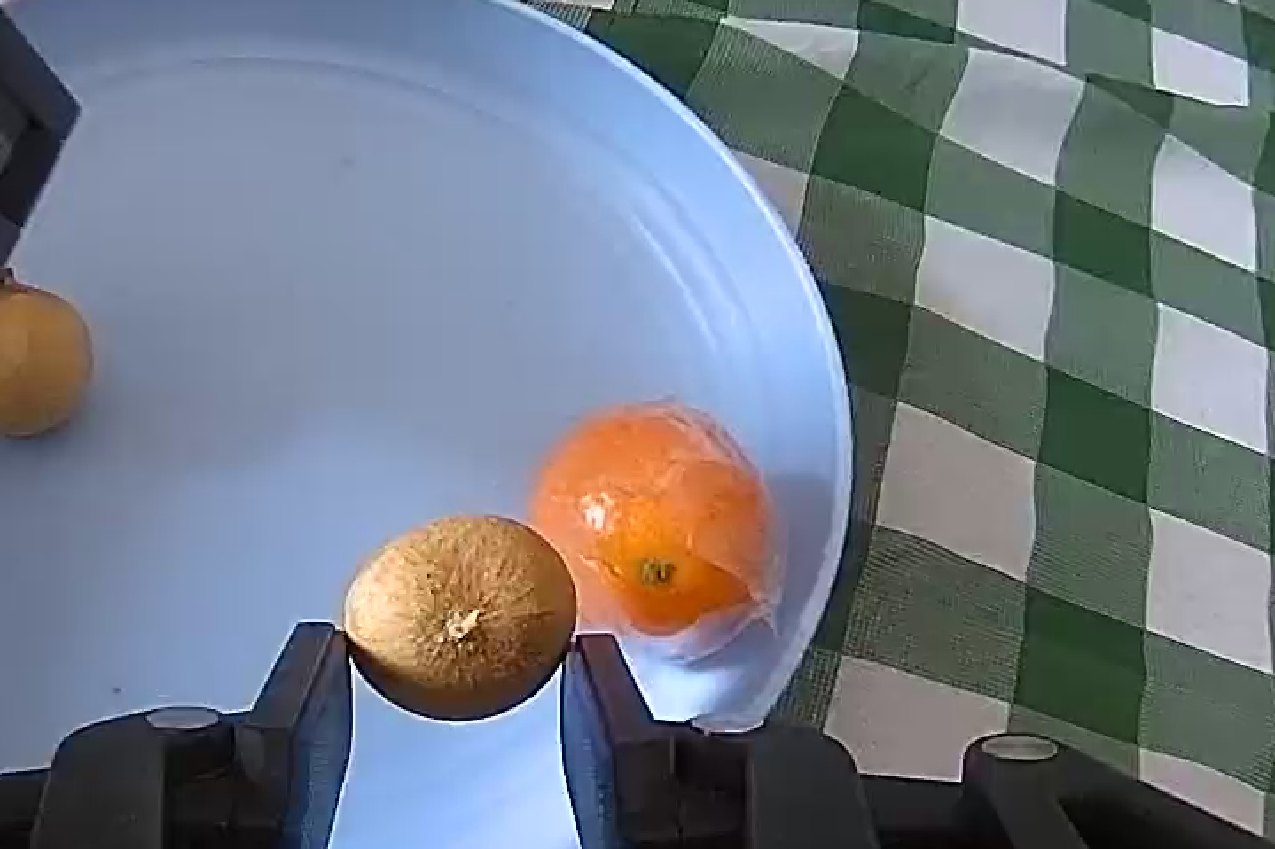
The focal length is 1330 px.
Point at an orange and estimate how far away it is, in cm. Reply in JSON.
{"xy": [658, 521], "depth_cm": 19.5}
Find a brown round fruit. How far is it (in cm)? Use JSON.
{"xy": [463, 640], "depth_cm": 13.5}
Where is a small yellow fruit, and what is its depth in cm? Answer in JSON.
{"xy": [15, 362], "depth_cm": 21.2}
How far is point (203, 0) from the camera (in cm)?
26.8
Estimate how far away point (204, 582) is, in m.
0.21
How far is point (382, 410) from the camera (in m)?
0.23
